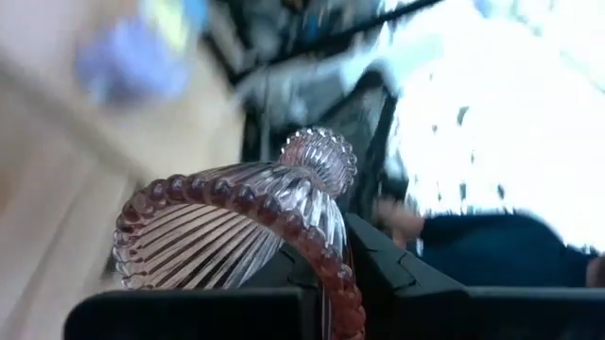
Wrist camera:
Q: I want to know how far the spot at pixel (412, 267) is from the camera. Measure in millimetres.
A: ~67 mm
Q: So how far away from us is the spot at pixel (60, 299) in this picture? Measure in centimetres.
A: ~29.0 cm
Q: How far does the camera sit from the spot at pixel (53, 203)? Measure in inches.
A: ~11.9 in
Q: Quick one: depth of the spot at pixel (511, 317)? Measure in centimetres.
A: ~3.6 cm
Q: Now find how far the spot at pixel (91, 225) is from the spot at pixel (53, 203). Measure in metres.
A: ~0.043 m
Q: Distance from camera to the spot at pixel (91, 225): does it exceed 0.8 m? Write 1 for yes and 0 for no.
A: 0
